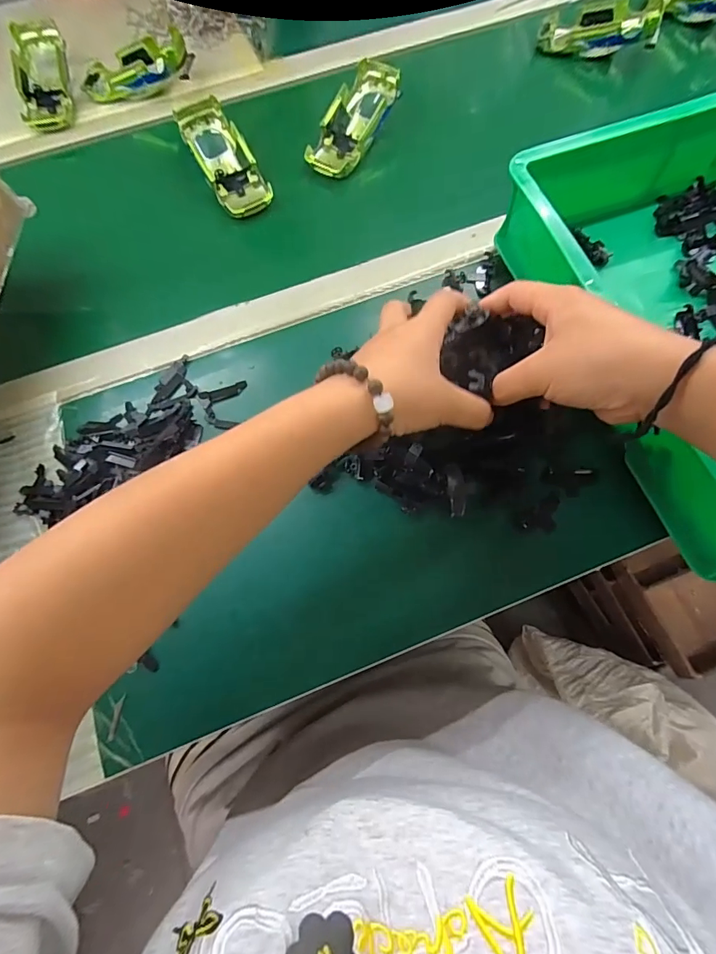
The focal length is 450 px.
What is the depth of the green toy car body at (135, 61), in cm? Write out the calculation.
Edges: (86, 95), (185, 42)
Actual span ≈ 12.6 cm
Span in pixels = √((185 - 86)² + (95 - 42)²) = 112 px
Depth = focal length × actual span / span in pixels = 450 × 12.6 / 112 = 50.6 cm
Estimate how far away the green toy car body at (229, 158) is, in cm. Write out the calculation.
Edges: (192, 103), (256, 214)
Actual span ≈ 13.5 cm
Span in pixels = √((256 - 192)² + (214 - 103)²) = 128 px
Depth = focal length × actual span / span in pixels = 450 × 13.5 / 128 = 47.5 cm
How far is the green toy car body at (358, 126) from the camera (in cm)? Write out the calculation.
Edges: (386, 63), (321, 175)
Actual span ≈ 14.0 cm
Span in pixels = √((386 - 321)² + (175 - 63)²) = 129 px
Depth = focal length × actual span / span in pixels = 450 × 14.0 / 129 = 48.8 cm
